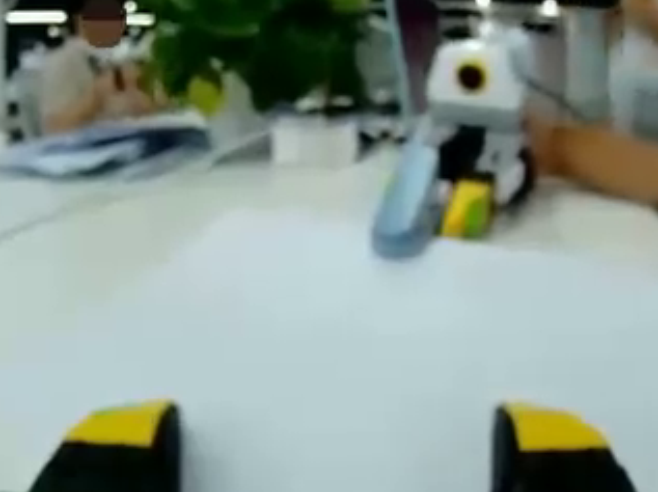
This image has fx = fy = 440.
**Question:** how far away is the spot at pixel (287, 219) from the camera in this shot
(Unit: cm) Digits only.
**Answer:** 31.7

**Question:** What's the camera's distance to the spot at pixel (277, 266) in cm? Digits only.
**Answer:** 23.9

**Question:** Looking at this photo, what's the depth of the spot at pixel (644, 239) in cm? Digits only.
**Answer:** 25.5

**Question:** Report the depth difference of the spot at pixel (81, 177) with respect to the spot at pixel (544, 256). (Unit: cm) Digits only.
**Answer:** 22.7

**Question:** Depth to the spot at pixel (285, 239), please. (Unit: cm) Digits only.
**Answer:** 27.8

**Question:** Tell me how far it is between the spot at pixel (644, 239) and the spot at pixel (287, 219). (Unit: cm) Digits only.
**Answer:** 25.9

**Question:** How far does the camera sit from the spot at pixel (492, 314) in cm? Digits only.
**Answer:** 18.4

